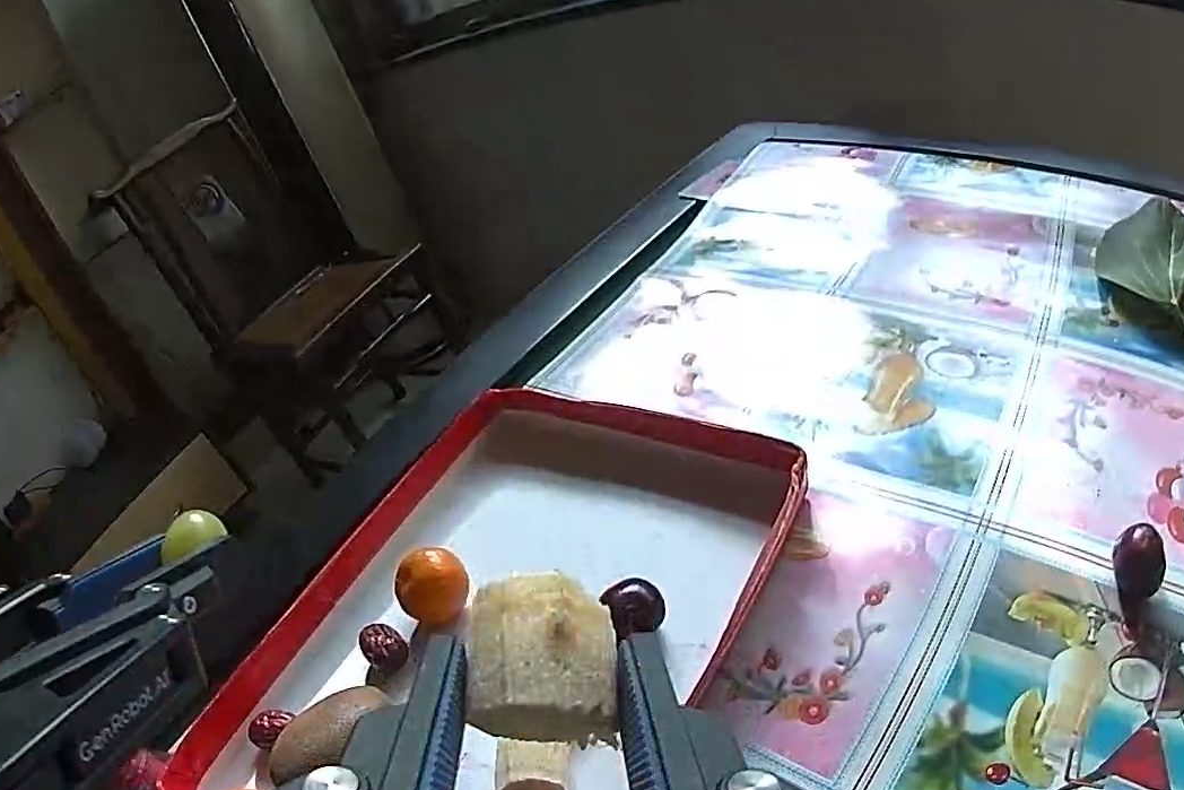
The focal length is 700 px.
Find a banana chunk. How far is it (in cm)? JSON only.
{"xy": [541, 637], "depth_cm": 11.1}
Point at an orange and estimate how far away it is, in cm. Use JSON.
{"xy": [428, 582], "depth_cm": 31.7}
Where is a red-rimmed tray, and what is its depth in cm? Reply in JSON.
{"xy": [591, 489], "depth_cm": 36.5}
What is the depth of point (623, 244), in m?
0.55
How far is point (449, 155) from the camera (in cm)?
178.9
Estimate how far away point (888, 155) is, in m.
0.49
